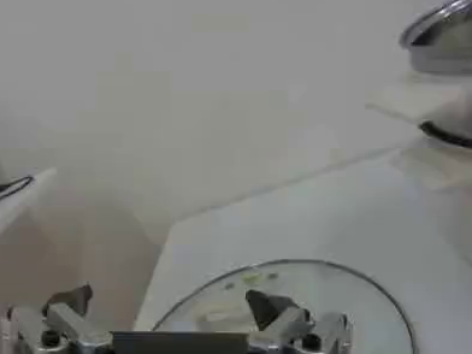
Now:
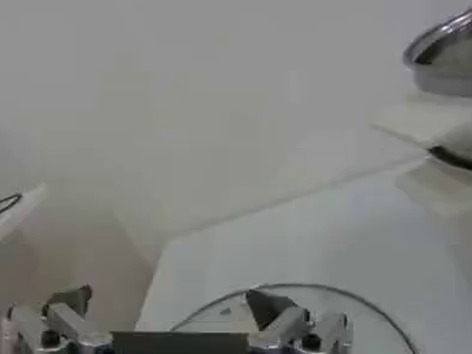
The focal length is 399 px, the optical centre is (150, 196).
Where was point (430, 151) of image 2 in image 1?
[420, 127]
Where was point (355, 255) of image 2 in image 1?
[354, 233]
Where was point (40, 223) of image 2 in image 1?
[49, 205]
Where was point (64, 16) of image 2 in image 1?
[73, 1]
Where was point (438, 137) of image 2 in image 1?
[427, 113]
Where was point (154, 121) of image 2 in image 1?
[161, 105]
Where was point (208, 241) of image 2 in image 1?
[213, 222]
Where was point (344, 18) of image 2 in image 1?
[349, 2]
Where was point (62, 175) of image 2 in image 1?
[70, 158]
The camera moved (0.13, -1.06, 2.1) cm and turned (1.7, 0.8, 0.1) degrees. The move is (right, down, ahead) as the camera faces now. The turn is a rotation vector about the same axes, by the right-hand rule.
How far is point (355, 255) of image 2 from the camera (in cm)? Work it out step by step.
Same point in image 1: (354, 233)
Lens distortion: small
Without the rotation = (354, 233) rotated by (-1.7, -0.8, -0.1) degrees = (348, 244)
Parallax in y = 244 - 255 = -11 px
Pixels from centre = 244 - 196 = 48 px
Depth = (focal length * move down - pixels from centre * move ahead) / parallax = (399 * (-1.06) - 48 * 2.1) / (-11) = (-422.94 - 100.8) / (-11) = -523.74 / (-11) = 47.6 cm
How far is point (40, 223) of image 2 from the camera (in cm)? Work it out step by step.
Same point in image 1: (49, 205)
Lens distortion: small
Without the rotation = (49, 205) rotated by (-1.7, -0.8, -0.1) degrees = (43, 217)
Parallax in y = 217 - 223 = -6 px, too small to triangulate
Depth by eye ≈ 84.9 cm
